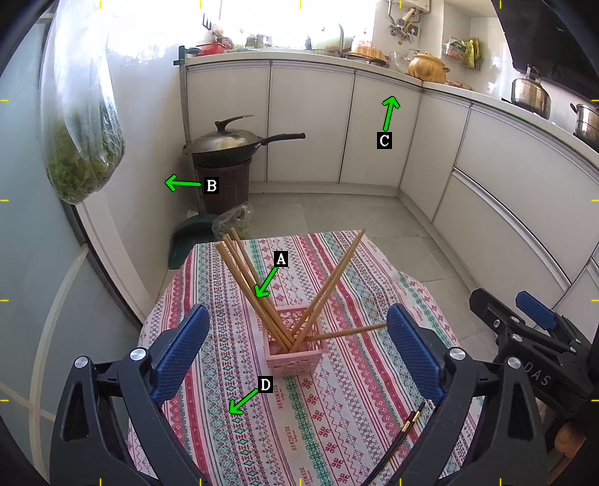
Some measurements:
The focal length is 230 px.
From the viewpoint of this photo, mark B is 30.7 inches away.
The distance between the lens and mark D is 10.3 inches.
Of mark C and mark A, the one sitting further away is mark C.
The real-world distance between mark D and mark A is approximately 7.4 inches.
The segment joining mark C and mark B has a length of 44.9 inches.
